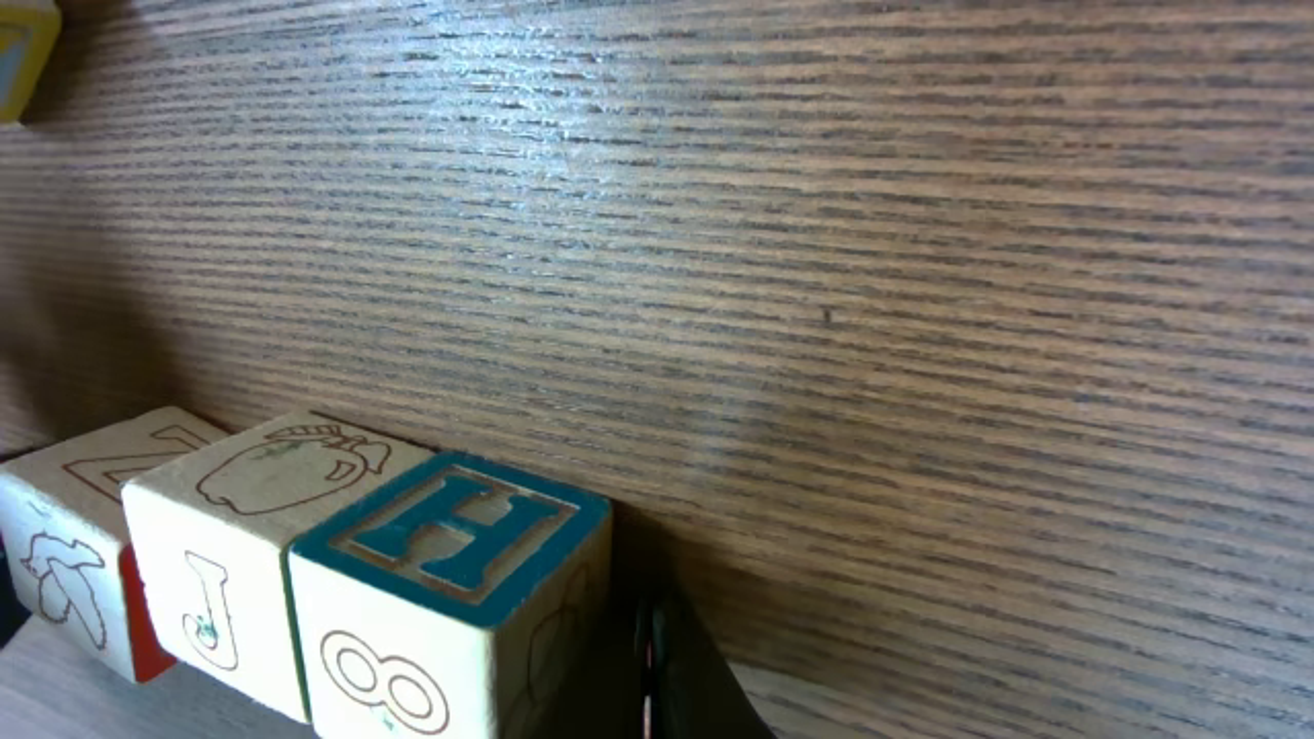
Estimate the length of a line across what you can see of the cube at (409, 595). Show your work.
Physical size ~ 3.8 cm
Edges: (294, 595), (604, 595)
Size in pixels = 604 - 294 = 310 px
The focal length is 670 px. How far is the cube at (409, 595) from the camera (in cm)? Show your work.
Depth = focal length * physical size / size in pixels = 670 * 3.8 / 310 = 8.2 cm
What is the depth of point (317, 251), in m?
0.10
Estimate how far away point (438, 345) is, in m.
0.10
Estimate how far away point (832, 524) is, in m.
0.08
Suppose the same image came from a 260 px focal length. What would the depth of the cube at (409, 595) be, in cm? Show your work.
Depth = focal length * physical size / size in pixels = 260 * 3.8 / 310 = 3.2 cm
